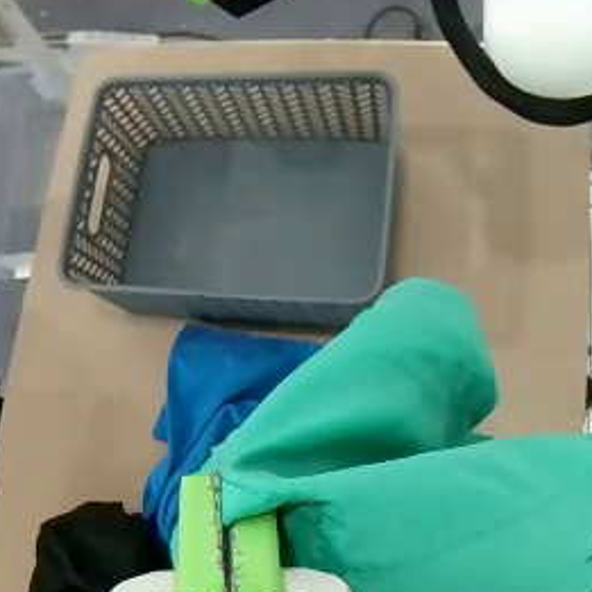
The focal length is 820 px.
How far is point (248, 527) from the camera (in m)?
0.131
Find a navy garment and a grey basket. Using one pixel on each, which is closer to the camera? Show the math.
Navy garment: pixel (223, 373), depth ≈ 74.3 cm
Grey basket: pixel (234, 198), depth ≈ 86.8 cm
Comparison: 74.3 < 86.8
Closer: navy garment
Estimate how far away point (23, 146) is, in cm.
190.4
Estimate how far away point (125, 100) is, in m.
0.821
